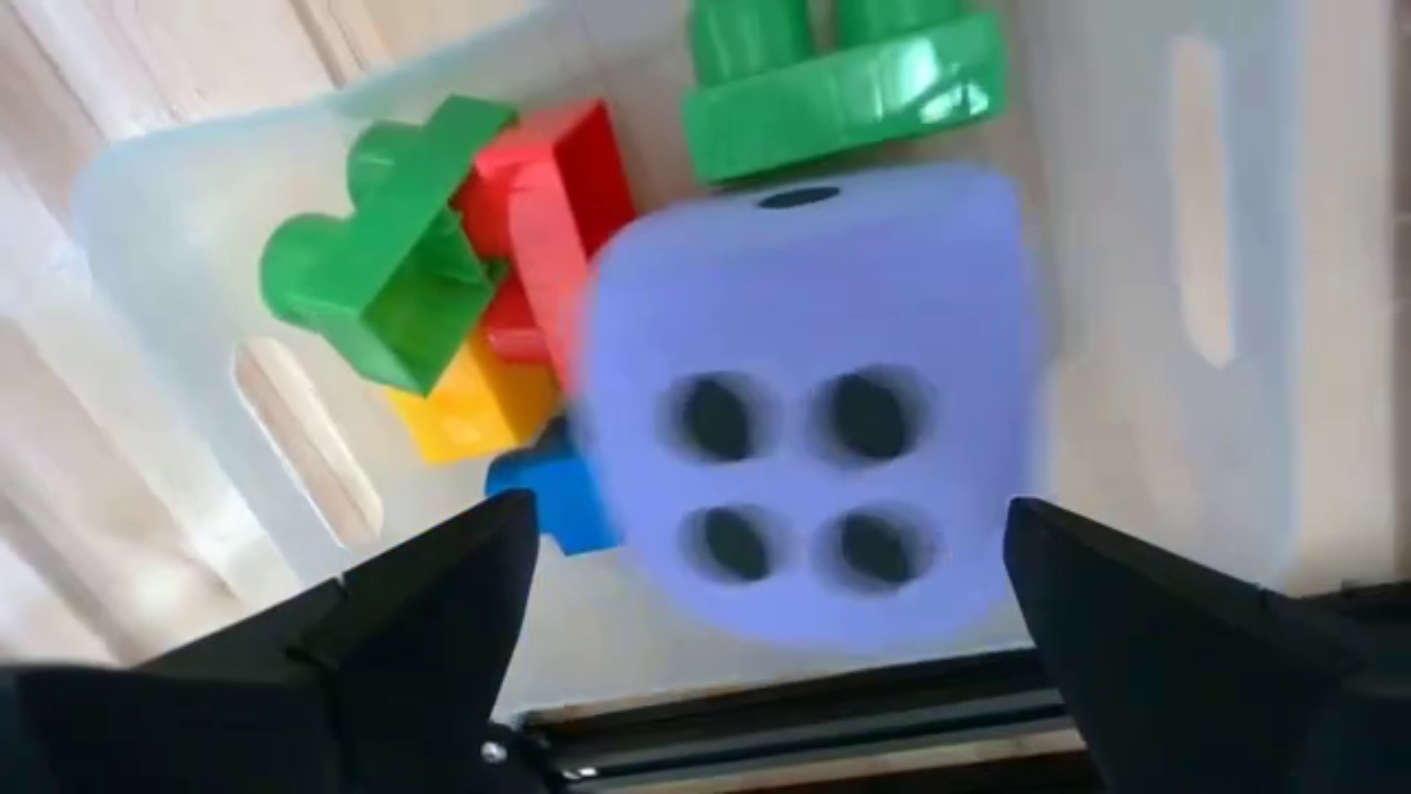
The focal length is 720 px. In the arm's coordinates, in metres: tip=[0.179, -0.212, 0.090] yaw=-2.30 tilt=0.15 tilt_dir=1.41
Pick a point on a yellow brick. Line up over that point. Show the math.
Yellow brick: at (488, 409)
Spot straight below the gripper: (779, 471)
Offset right in the picture ≈ -0.069 m
Offset up in the picture ≈ -0.010 m (as if seen from straight overhead; perspective puts the point's pixel above the landing spot)
Picture right, in the arm's axes = (cos(yaw), sin(yaw)) = (cos(-2.30), sin(-2.30)) = (-0.666, -0.746)
Picture up, in the arm's axes = (-sin(yaw), cos(yaw)) = (0.746, -0.666)
Move = offset right × picture right + offset up × picture up = -0.069 × (-0.666, -0.746) + (-0.010) × (0.746, -0.666) = (0.038, 0.058) m
New position = tip + move = (0.179, -0.212) + (0.038, 0.058) = (0.217, -0.154) m
Length of the move = √(0.038² + 0.058²) = 0.069 m
Already lined up (within 0.02 m)? 0.069 ≥ 0.02, so no
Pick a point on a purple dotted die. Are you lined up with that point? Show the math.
Purple dotted die: at (810, 345)
Spot straight below the gripper: (779, 471)
Offset right in the picture ≈ 0.004 m
Offset up in the picture ≈ 0.022 m
Picture right, in the arm's axes = (cos(yaw), sin(yaw)) = (cos(-2.30), sin(-2.30)) = (-0.666, -0.746)
Picture up, in the arm's axes = (-sin(yaw), cos(yaw)) = (0.746, -0.666)
Move = offset right × picture right + offset up × picture up = 0.004 × (-0.666, -0.746) + 0.022 × (0.746, -0.666) = (0.014, -0.018) m
New position = tip + move = (0.179, -0.212) + (0.014, -0.018) = (0.193, -0.230) m
Length of the move = √(0.014² + (-0.018)²) = 0.023 m
Lined up (within 0.02 m)? 0.023 ≥ 0.02, so no
